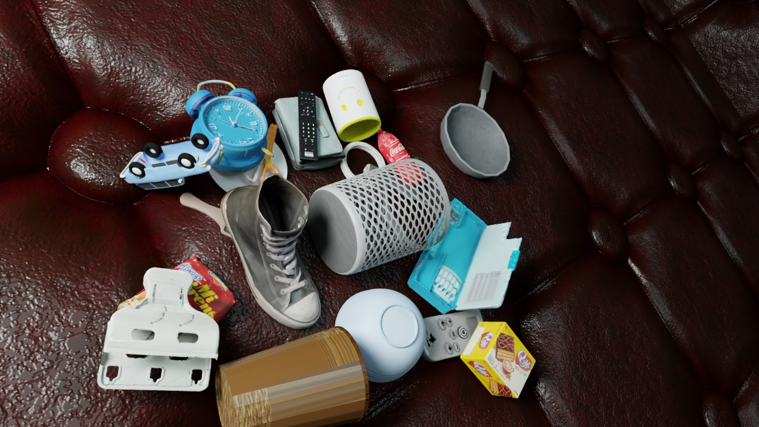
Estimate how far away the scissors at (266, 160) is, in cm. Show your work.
Edge pixels: (277, 127), (249, 182)
Physical span across the view ≈ 10.1 cm
Span in pixels = √((277 - 249)² + (182 - 127)²) = 62 px
Focal length ≈ 540 px
Distance = focal length · physical span / span in pixels = 540 · 10.1 / 62 = 88.0 cm
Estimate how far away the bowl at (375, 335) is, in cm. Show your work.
Edge pixels: (359, 292), (408, 371)
Physical span across the view ≈ 14.6 cm
Span in pixels = √((408 - 359)² + (371 - 292)²) = 93 px
Distance = focal length · physical span / span in pixels = 540 · 14.6 / 93 = 84.8 cm
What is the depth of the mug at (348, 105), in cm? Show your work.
Edge pixels: (337, 71), (363, 139)
Physical span across the view ≈ 13.4 cm
Span in pixels = √((363 - 337)² + (139 - 71)²) = 73 px
Distance = focal length · physical span / span in pixels = 540 · 13.4 / 73 = 99.1 cm
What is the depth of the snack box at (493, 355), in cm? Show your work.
Edge pixels: (474, 330), (523, 387)
Physical span across the view ≈ 12.9 cm
Span in pixels = √((523 - 474)² + (387 - 330)²) = 75 px
Distance = focal length · physical span / span in pixels = 540 · 12.9 / 75 = 92.9 cm
